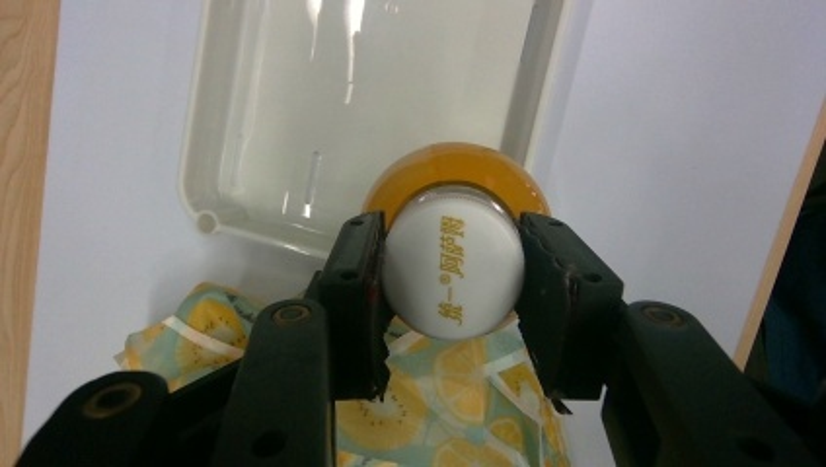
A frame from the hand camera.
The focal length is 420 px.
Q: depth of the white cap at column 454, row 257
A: 9 cm.
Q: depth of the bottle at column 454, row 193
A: 9 cm.
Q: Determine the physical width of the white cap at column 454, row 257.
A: 3 cm.
